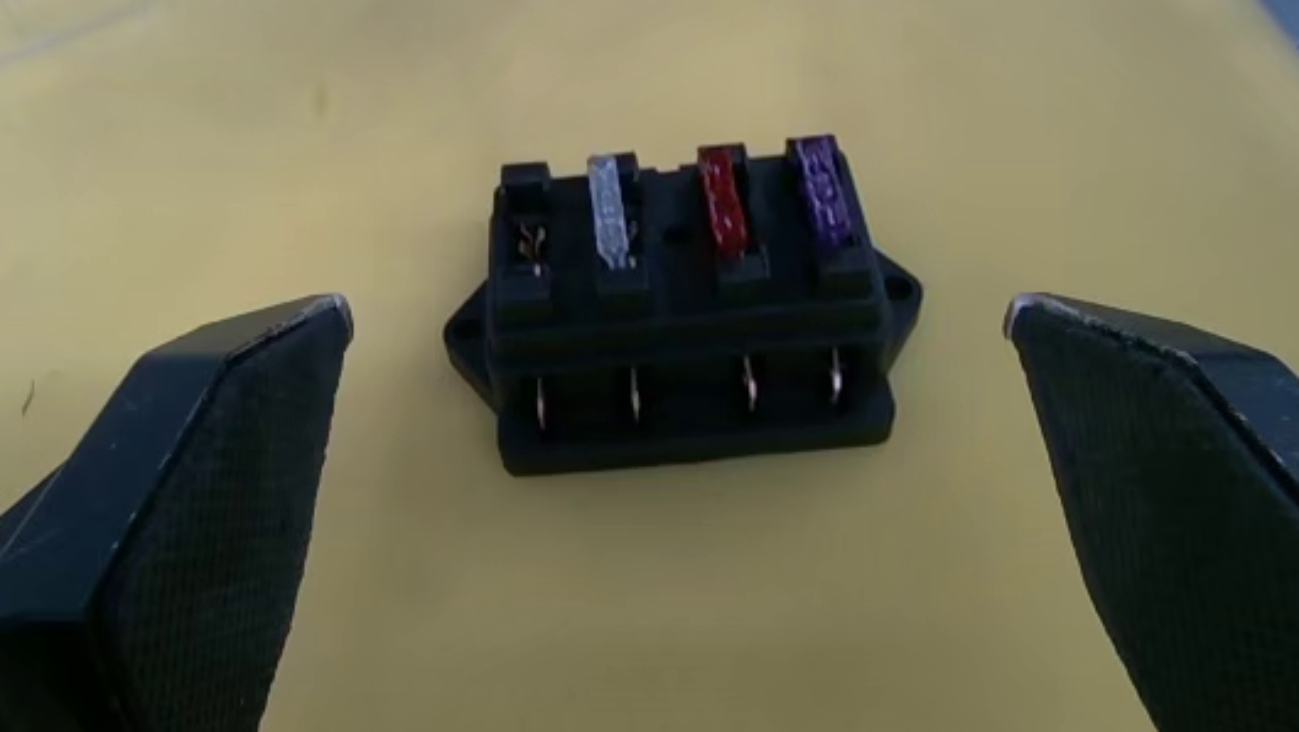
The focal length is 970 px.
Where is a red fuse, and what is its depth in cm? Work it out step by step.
Pixel: (728, 222)
Opposite edges: (713, 148), (735, 259)
Size in the image = sqrt((735 - 713)^2 + (259 - 148)^2) = 113 px
True size ≈ 1.7 cm
Depth = focal length * true size / size in the image = 970 * 1.7 / 113 = 14.6 cm
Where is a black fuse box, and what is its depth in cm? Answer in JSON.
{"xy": [732, 332], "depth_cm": 14.4}
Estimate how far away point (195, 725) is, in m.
0.07
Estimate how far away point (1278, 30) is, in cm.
21.4
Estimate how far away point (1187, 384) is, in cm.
7.4
